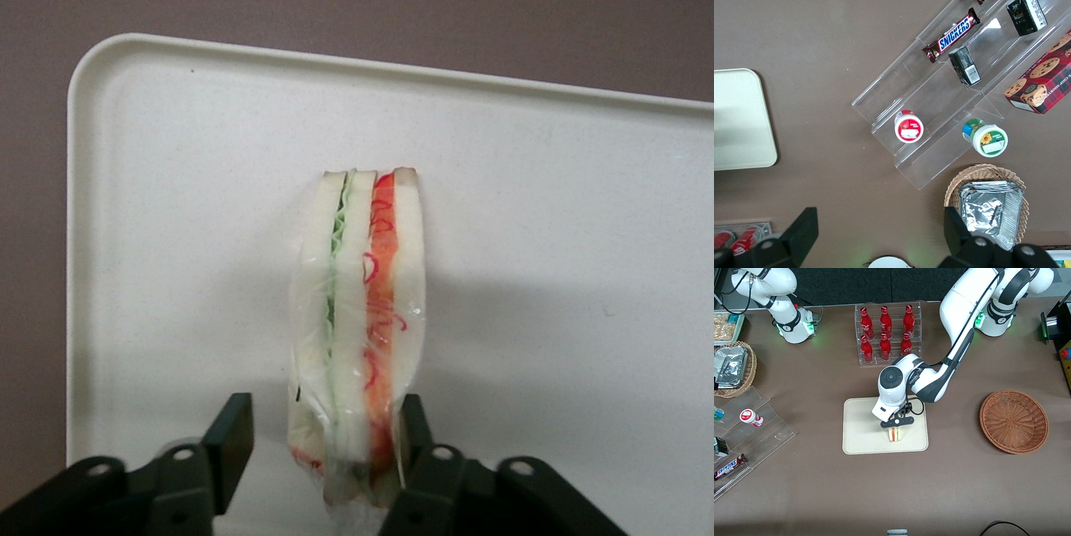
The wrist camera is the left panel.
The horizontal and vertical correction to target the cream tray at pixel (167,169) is 8.5 cm to the left and 9.5 cm up.
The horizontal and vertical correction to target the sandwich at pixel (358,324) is 1.1 cm to the right and 3.7 cm up.
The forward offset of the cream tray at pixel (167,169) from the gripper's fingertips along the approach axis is 7.2 cm.
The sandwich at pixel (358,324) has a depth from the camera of 14.9 cm.
